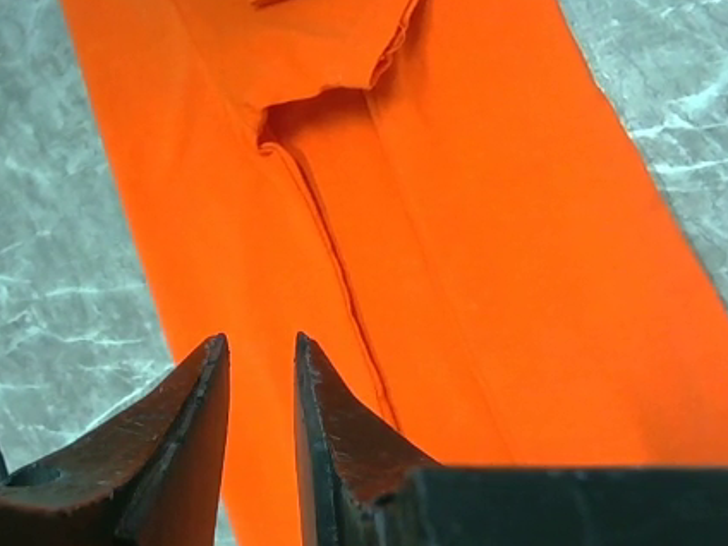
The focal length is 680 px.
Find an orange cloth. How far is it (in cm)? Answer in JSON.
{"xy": [370, 153], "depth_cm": 30.3}
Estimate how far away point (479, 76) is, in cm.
27.8
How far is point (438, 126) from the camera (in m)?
0.29
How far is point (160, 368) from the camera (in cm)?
36.4
